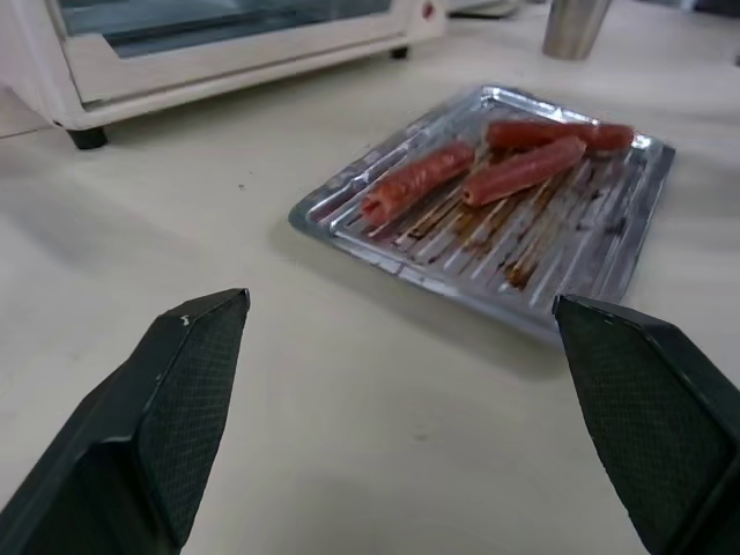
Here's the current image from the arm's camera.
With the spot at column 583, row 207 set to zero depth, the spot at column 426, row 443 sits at -107 mm.
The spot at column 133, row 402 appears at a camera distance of 60 mm.
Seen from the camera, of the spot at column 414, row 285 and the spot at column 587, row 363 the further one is the spot at column 414, row 285.
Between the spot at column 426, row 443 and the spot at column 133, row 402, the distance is 99 mm.
